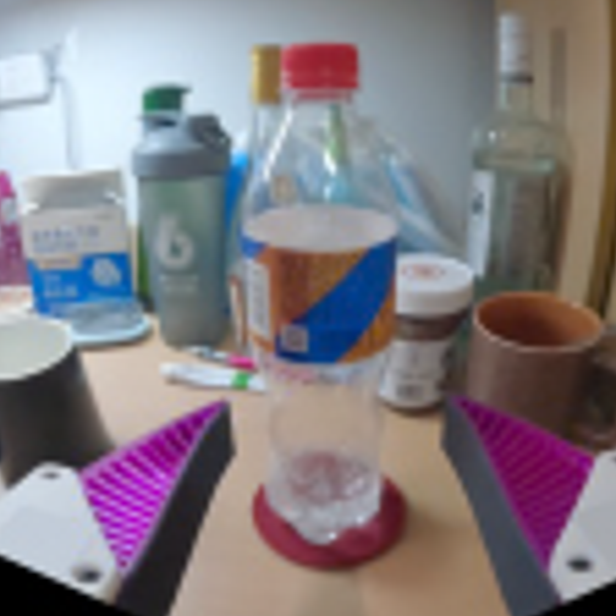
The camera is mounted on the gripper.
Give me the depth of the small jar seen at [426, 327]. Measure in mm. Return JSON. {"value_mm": 339}
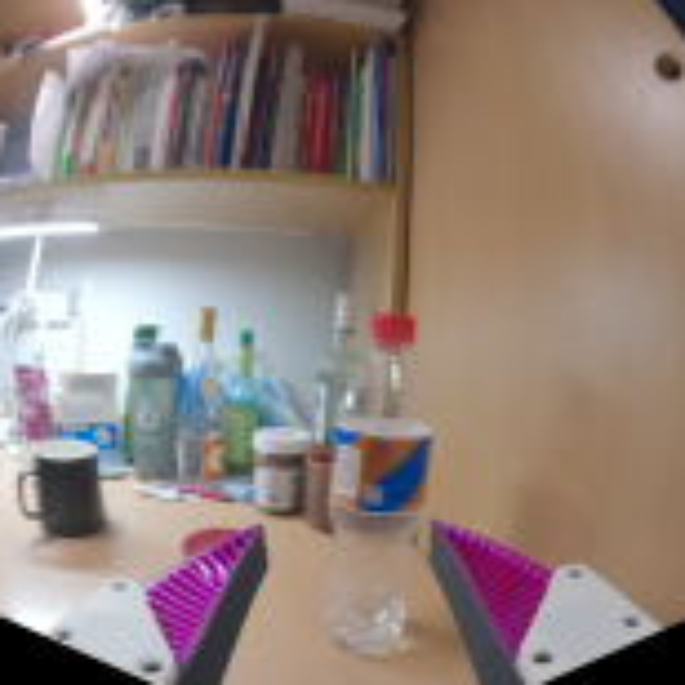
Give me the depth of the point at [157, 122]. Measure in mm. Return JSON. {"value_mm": 520}
